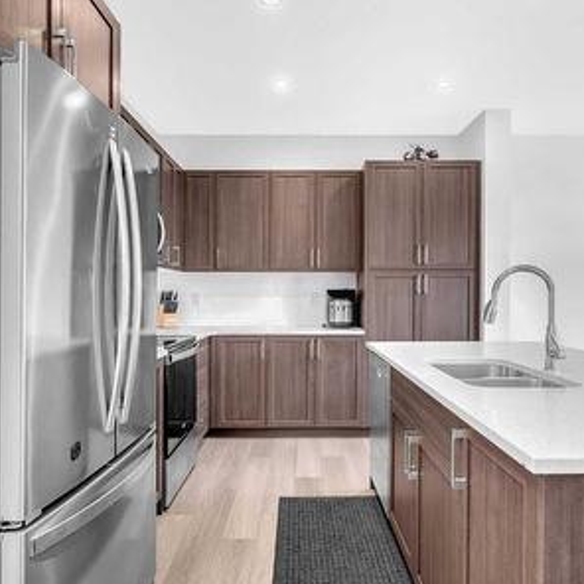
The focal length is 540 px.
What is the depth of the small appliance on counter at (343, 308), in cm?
475.0
